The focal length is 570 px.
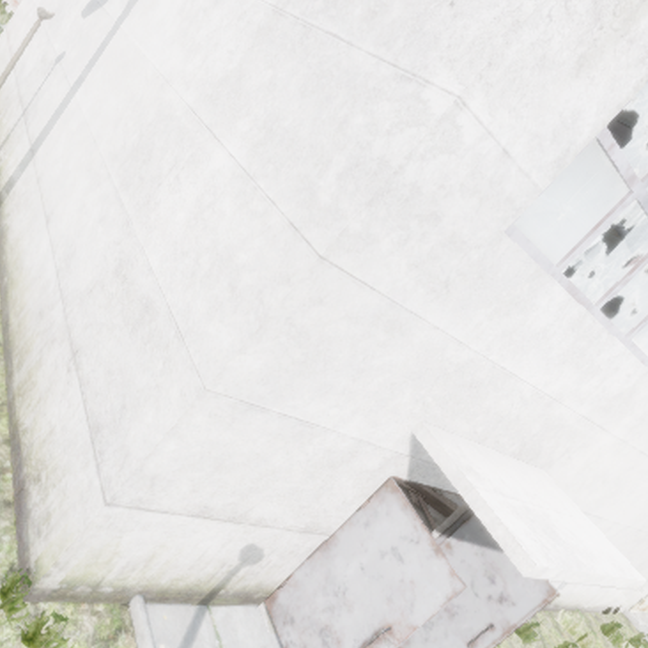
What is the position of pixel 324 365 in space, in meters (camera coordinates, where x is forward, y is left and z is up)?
(4.81, 0.03, -0.31)

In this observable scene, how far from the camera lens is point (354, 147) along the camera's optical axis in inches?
161

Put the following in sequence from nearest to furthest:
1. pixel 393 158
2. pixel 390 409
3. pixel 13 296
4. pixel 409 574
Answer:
pixel 393 158 < pixel 390 409 < pixel 409 574 < pixel 13 296

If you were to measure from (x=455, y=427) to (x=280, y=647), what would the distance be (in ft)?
10.4

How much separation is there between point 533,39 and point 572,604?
13.9 m

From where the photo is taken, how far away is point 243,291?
4.36 metres

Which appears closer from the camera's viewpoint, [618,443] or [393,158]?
[393,158]

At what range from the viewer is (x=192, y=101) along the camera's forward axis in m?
5.83

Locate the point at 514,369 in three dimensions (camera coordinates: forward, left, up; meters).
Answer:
(6.37, -1.88, -0.39)

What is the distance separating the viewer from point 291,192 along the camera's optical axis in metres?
4.36

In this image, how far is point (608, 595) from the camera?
15674 millimetres

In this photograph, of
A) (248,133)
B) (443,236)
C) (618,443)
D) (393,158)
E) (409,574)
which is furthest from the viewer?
(618,443)

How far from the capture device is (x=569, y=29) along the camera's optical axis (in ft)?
12.3

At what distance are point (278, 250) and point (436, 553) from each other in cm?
359

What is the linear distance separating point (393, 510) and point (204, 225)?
12.0 feet

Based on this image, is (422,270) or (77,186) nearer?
(422,270)

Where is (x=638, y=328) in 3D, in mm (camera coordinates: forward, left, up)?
(7272, -3502, 40)

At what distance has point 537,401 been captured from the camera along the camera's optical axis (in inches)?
280

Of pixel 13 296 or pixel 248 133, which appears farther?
pixel 13 296

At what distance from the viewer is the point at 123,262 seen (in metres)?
5.65

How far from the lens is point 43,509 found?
5.14 m

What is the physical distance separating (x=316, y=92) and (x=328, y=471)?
142 inches

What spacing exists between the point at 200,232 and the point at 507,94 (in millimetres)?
2668
